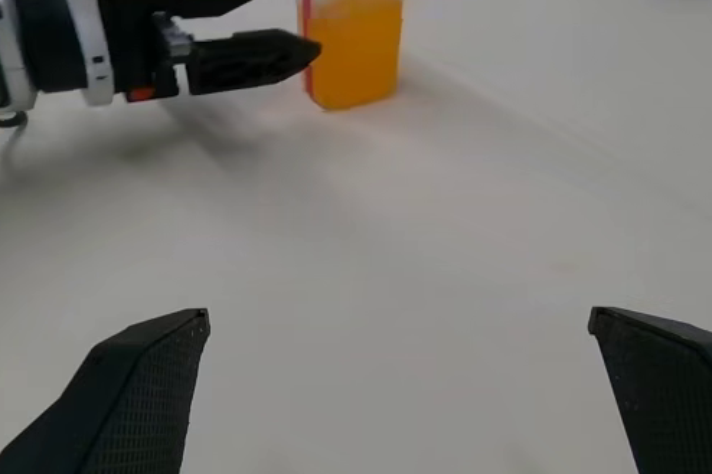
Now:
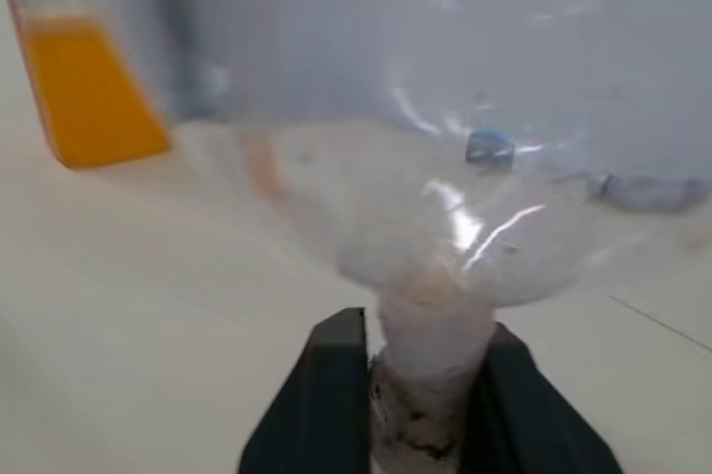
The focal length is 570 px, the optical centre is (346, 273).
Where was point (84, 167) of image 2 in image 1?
[337, 109]
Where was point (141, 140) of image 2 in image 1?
[372, 94]
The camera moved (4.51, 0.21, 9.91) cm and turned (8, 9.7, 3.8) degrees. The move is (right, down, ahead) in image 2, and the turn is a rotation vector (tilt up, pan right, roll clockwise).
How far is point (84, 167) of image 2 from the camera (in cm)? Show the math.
Same point in image 1: (337, 109)
Lens distortion: small
With the camera's turn undone = (337, 109) rotated by (-8, -9.7, -3.8) degrees = (233, 194)
Shift in x = 233 - 84 = 149 px
Pixels from centre = 233 - 346 = -113 px
Depth = (focal length · move right - pixels from centre · move ahead) / shift = (570 · 4.51 - (-113) · 9.91) / 149 = (2570.7 - (-1119.83)) / 149 = 3690.53 / 149 = 24.8 cm
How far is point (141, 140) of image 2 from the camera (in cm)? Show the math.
Same point in image 1: (372, 94)
Lens distortion: small
With the camera's turn undone = (372, 94) rotated by (-8, -9.7, -3.8) degrees = (267, 179)
Shift in x = 267 - 141 = 126 px
Pixels from centre = 267 - 346 = -79 px
Depth = (focal length · move right - pixels from centre · move ahead) / shift = (570 · 4.51 - (-79) · 9.91) / 126 = (2570.7 - (-782.89)) / 126 = 3353.59 / 126 = 26.6 cm
